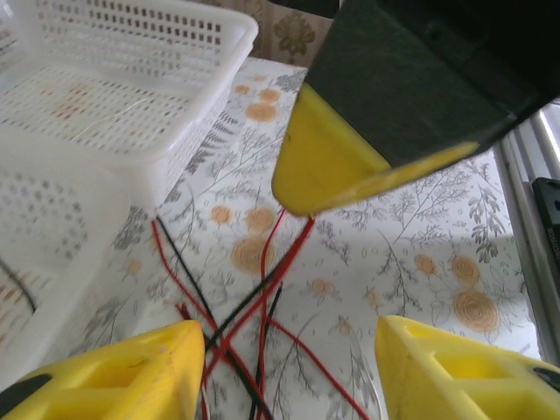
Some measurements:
Forward gap along the approach axis between gripper tips and the white basket at pixel (132, 105), in cm? No need to be exact. Answer in a sentence. To be level with the white basket at pixel (132, 105), the gripper must still advance 37 cm.
How far is the white basket at pixel (132, 105) laterally from where the fingertips are, in cm? No need to be exact. Answer in a sentence. The left/right displacement of the white basket at pixel (132, 105) relative to the tool tip is 19 cm left.
